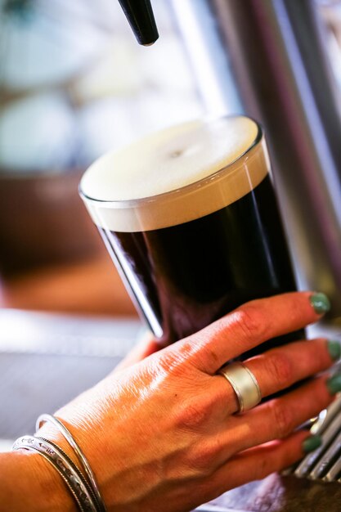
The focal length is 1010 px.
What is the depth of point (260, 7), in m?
0.543
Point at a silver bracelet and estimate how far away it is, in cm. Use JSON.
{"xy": [78, 452], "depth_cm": 45.8}
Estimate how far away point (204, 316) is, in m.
0.494
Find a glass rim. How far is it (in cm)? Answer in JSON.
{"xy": [178, 190], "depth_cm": 45.8}
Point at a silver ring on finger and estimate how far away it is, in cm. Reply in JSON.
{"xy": [242, 384], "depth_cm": 47.2}
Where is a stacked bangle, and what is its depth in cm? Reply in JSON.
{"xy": [66, 465], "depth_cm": 45.5}
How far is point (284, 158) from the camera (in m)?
0.575
